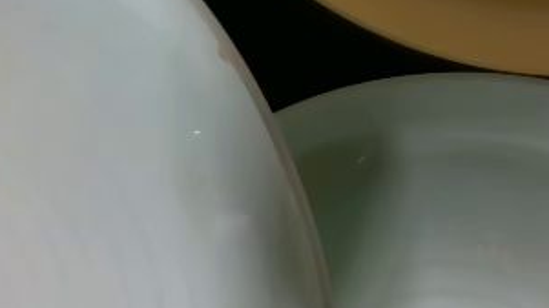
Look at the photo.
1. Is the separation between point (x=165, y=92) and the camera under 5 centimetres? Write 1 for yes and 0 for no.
0
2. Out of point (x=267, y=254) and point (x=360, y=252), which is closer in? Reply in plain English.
Comparing how far point (x=267, y=254) and point (x=360, y=252) are from the camera, the nearer is point (x=267, y=254).
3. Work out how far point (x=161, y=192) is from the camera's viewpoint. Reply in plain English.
From the look of it, point (x=161, y=192) is 11.4 centimetres from the camera.
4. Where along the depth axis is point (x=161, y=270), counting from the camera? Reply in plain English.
The image puts point (x=161, y=270) at a depth of 11.6 centimetres.
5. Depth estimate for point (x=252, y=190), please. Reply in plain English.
From the lens, point (x=252, y=190) is about 10.6 centimetres away.
